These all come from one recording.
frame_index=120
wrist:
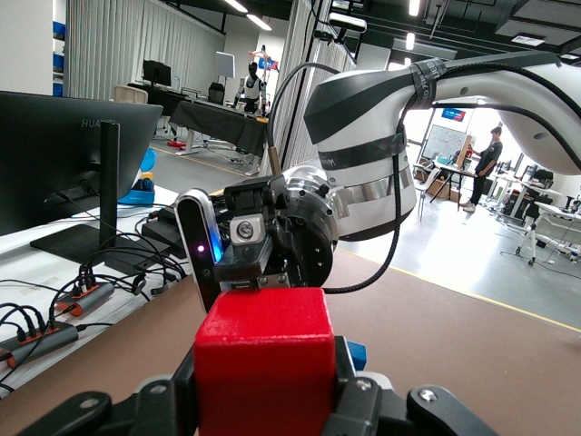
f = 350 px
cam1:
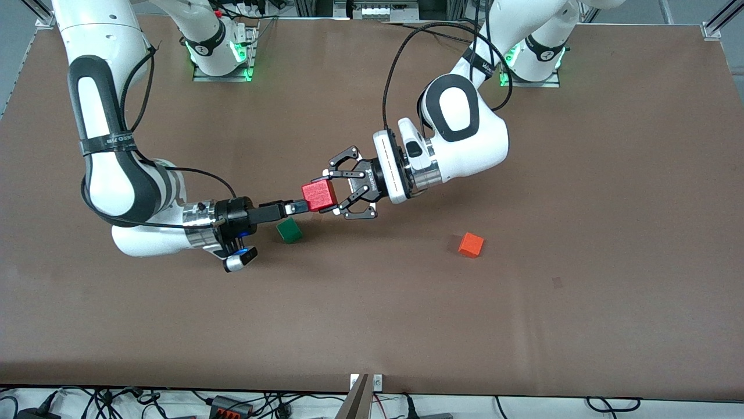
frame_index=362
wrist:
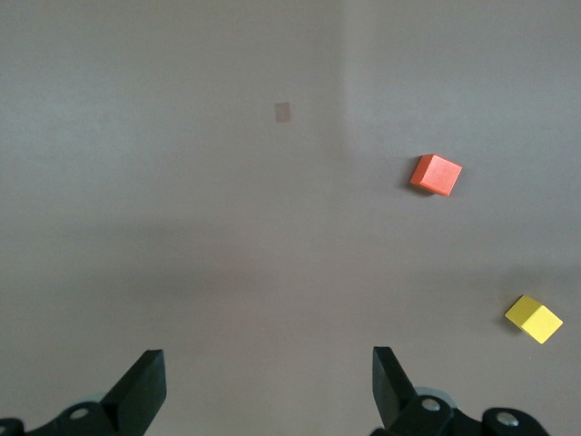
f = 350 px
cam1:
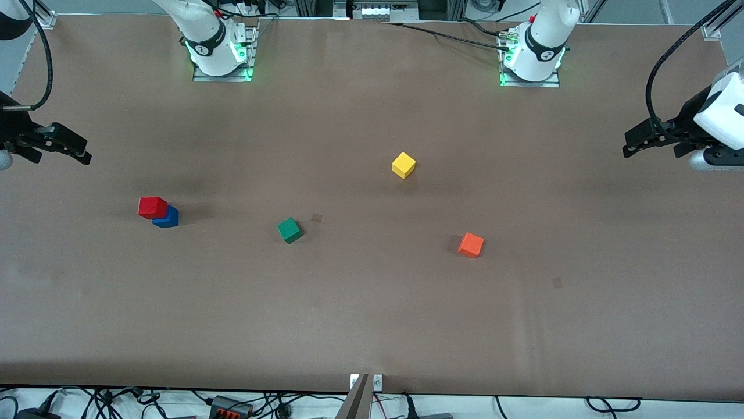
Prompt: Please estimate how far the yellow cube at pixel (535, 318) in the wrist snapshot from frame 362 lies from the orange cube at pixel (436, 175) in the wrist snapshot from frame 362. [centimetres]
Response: The estimated distance from the orange cube at pixel (436, 175) in the wrist snapshot from frame 362 to the yellow cube at pixel (535, 318) in the wrist snapshot from frame 362 is 28.5 centimetres.

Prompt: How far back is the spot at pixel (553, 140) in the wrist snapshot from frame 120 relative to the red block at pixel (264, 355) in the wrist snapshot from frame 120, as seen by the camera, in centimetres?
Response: Relative to the camera, the spot at pixel (553, 140) in the wrist snapshot from frame 120 is deeper than the red block at pixel (264, 355) in the wrist snapshot from frame 120 by 24.3 centimetres.

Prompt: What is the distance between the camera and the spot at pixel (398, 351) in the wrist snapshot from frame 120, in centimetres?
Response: From where the picture was taken, the spot at pixel (398, 351) in the wrist snapshot from frame 120 is about 83.9 centimetres away.

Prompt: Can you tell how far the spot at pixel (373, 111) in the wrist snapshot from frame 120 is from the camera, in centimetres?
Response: The distance from the camera to the spot at pixel (373, 111) in the wrist snapshot from frame 120 is 33.5 centimetres.

